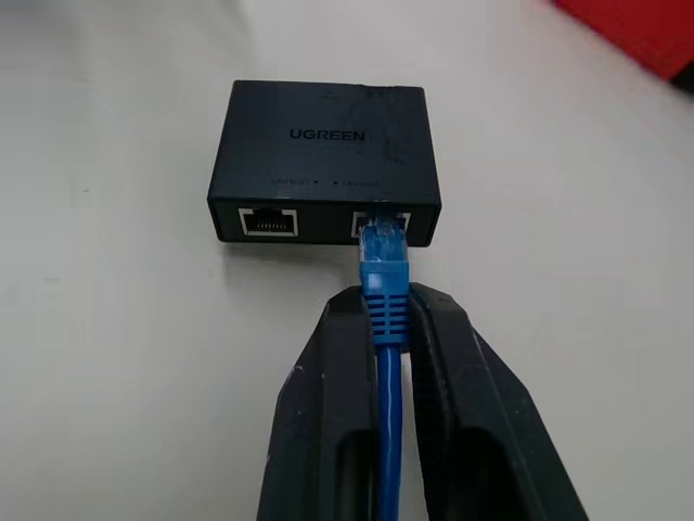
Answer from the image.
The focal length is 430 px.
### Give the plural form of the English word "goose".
The plural of "goose" is "geese".

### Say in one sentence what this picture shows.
A gripper is holding a blue network plug at one of the two front ports of a black UGREEN box on a white surface.

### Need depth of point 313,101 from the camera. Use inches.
4.6 in.

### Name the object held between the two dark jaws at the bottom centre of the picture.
A blue Ethernet cable

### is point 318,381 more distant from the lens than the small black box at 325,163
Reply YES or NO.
NO.

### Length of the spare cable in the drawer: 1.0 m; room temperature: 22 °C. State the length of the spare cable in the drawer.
The spare cable in the drawer is 1.0 m long.

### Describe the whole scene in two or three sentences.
A black gripper holds a blue network cable with its plug at the right-hand port of a small black UGREEN device. The device sits on a plain white surface, and its left port is empty. Part of a red and black object shows in the top right corner.

